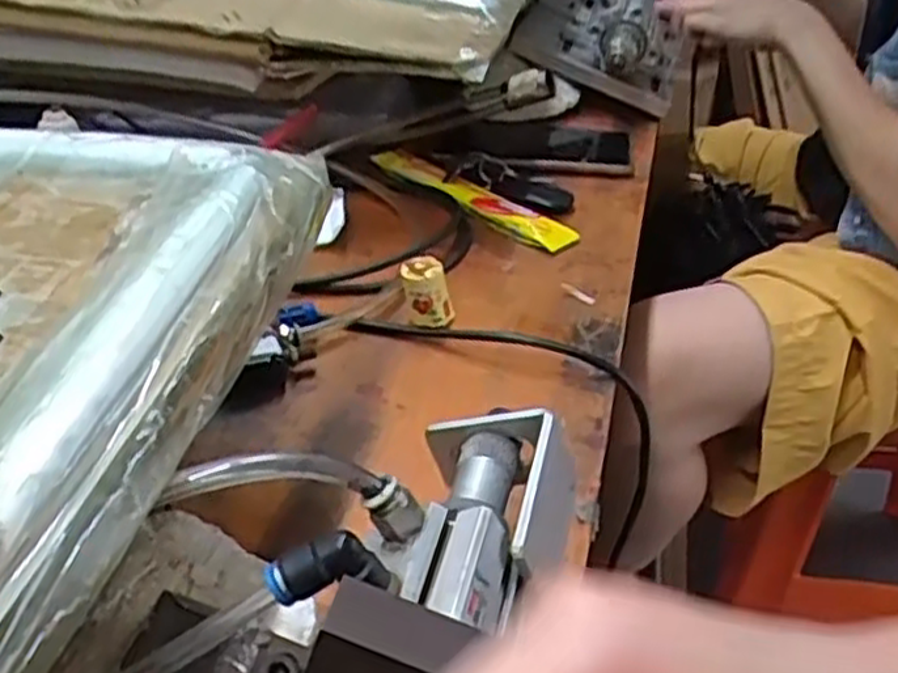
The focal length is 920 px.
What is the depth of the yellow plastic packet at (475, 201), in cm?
70.9
